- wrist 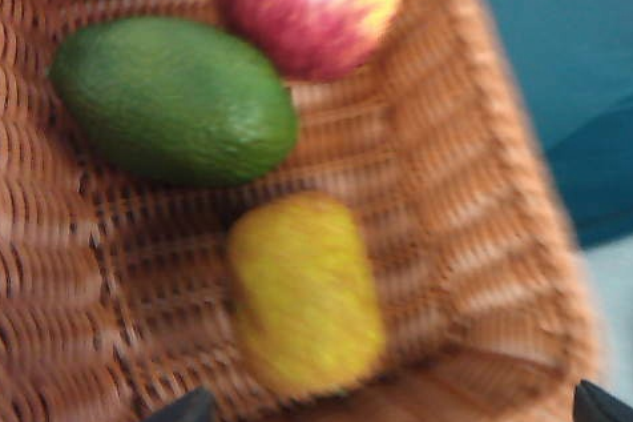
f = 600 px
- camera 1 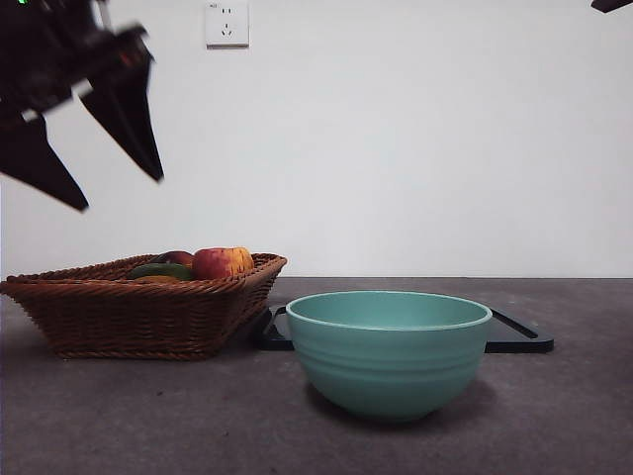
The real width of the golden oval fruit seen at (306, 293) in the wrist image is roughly 48 mm.
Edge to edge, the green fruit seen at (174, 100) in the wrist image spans 56 mm.
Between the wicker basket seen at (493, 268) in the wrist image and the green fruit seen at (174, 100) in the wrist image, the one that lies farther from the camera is the wicker basket.
